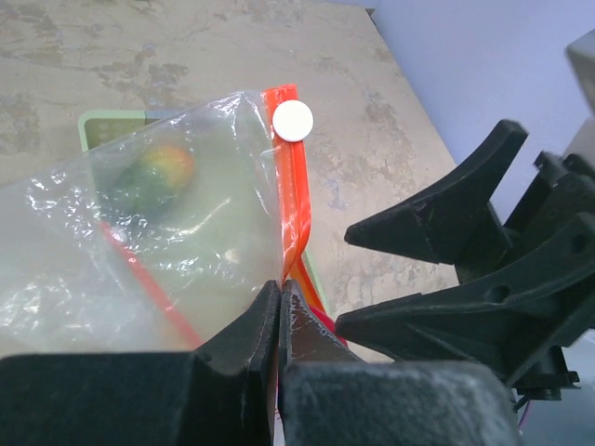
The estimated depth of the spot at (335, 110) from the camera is 663 millimeters.
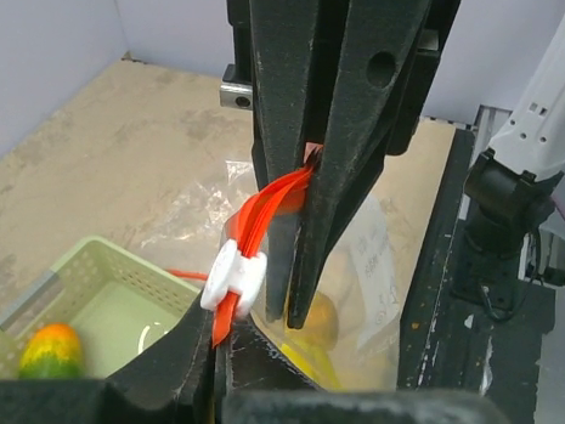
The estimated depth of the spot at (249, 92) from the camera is 184 millimeters.
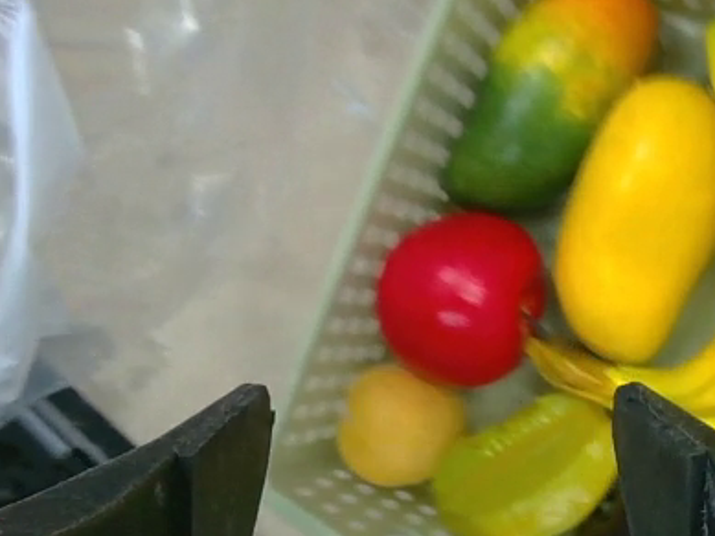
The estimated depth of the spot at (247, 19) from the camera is 456 millimeters.
